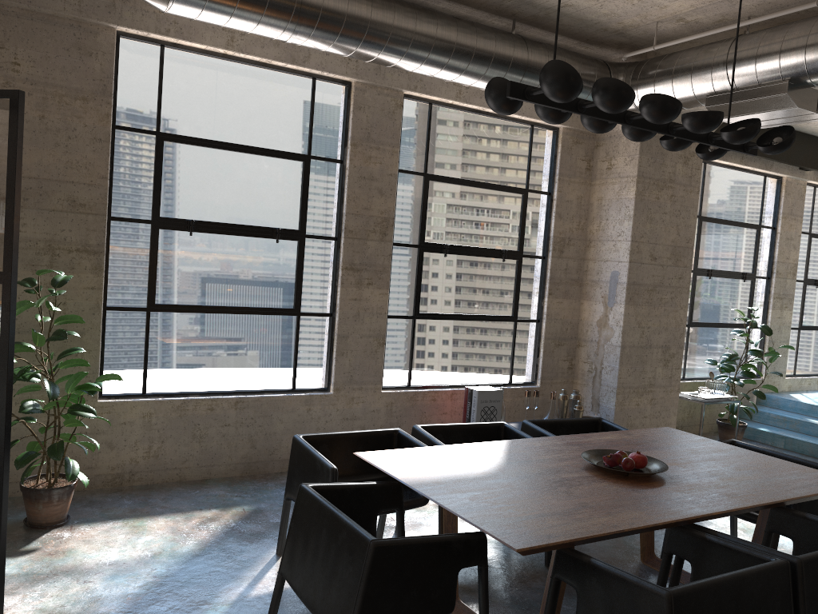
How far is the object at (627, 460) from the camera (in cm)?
369.4
